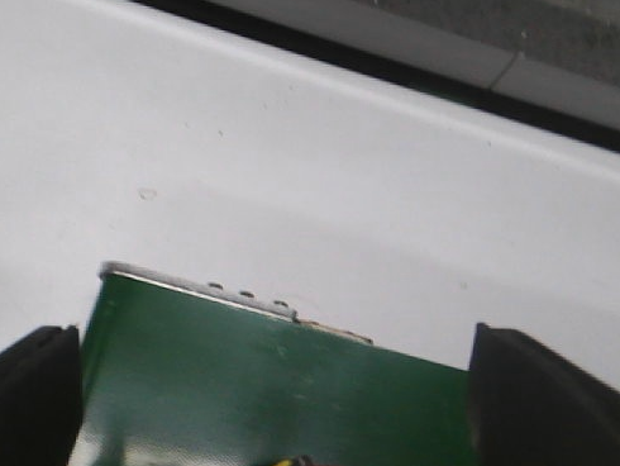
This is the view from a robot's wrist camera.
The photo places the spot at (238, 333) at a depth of 0.245 meters.
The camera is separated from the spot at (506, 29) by 0.330 meters.
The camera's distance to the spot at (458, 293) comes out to 0.349 meters.
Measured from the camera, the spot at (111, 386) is 0.229 meters away.
